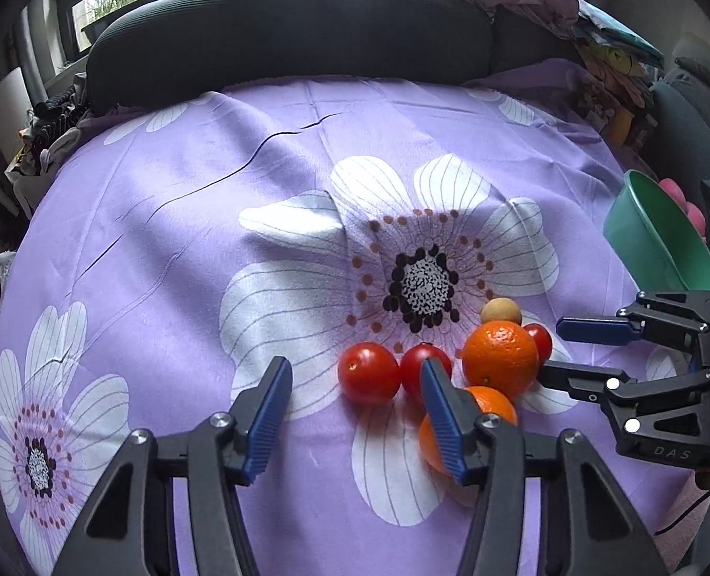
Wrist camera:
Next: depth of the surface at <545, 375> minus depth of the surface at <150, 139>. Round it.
-5 in
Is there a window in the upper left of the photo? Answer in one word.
Yes
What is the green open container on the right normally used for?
Holding things
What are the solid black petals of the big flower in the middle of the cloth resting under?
The petals are white, not black.
